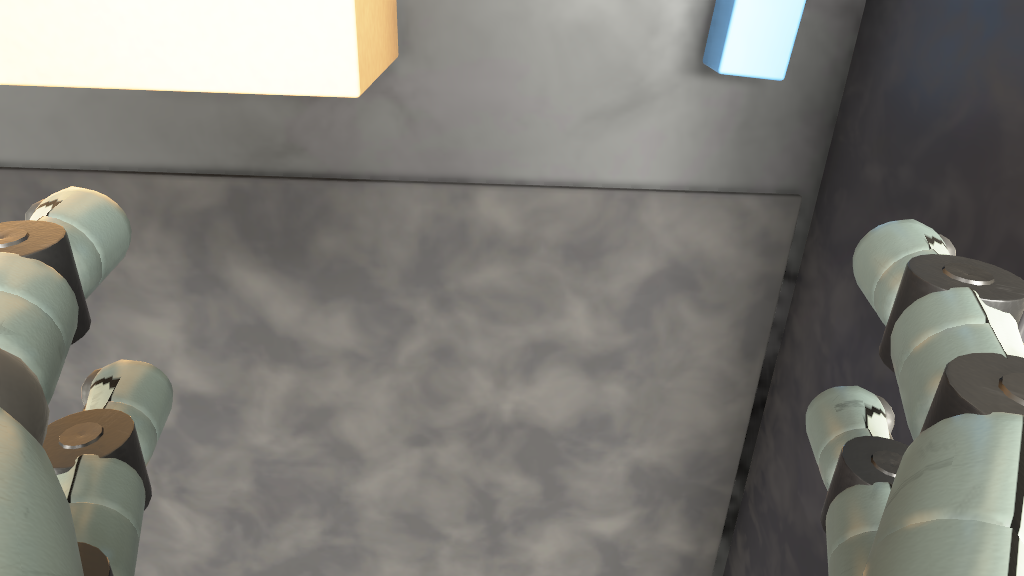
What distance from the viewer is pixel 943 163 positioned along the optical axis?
0.297 meters

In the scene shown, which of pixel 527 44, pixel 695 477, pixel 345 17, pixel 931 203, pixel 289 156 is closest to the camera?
pixel 345 17

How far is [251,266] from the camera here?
43.1 cm

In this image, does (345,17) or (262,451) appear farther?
(262,451)

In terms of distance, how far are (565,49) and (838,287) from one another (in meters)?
0.202

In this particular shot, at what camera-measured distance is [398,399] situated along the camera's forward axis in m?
0.477

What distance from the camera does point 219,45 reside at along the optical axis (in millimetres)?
272

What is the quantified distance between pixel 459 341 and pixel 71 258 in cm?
35.5

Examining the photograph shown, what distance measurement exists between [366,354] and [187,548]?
0.240 m

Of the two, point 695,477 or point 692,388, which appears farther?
point 695,477

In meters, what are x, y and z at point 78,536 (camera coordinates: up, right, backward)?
(-0.036, -0.062, -0.098)

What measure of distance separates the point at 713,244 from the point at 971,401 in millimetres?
363

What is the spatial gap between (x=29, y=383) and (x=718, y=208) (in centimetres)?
38.6

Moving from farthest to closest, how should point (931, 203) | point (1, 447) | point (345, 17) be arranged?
1. point (931, 203)
2. point (345, 17)
3. point (1, 447)

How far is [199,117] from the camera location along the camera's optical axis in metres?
0.395

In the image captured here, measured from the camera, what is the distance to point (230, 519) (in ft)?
1.732

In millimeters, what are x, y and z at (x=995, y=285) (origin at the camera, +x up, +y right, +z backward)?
(0, 70, -100)

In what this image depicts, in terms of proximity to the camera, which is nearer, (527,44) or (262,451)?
(527,44)

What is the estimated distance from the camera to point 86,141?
401 mm

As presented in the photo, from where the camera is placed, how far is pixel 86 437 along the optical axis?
117mm

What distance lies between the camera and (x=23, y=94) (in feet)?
1.276

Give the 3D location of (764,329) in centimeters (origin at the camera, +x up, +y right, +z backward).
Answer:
(-2.7, 16.6, -45.2)

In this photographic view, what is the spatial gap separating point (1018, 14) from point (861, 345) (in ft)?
0.551
